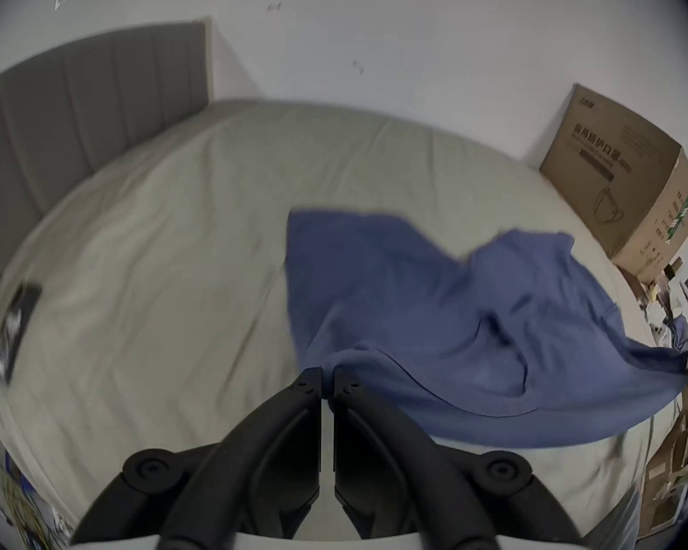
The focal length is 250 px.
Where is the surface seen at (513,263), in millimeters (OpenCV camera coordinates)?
(266, -15, 329)

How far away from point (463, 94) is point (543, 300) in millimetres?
861

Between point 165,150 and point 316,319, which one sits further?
point 165,150

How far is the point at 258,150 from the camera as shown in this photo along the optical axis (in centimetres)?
43.2

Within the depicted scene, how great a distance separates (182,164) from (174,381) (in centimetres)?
40.1

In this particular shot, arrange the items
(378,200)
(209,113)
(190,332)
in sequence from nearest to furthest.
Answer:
(190,332) → (378,200) → (209,113)

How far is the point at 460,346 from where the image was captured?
230mm

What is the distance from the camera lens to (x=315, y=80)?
2.405 ft

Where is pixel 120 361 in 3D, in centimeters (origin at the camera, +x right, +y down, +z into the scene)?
(-20.2, 8.3, 15.4)

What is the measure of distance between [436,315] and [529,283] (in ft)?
0.629

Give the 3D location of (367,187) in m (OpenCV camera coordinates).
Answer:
(0.041, -0.145, 0.392)

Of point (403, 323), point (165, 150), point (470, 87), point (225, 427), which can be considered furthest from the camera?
point (470, 87)

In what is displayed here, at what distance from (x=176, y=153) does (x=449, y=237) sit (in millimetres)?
547

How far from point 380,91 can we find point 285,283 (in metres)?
0.885

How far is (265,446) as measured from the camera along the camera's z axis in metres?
0.055

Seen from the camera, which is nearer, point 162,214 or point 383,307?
point 383,307

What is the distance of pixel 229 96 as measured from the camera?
769 mm

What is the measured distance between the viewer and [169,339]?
0.598 feet

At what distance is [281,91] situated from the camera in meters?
0.770

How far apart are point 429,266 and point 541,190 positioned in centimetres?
72.4

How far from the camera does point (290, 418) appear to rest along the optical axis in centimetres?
7.0

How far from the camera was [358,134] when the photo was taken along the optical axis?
22.34 inches
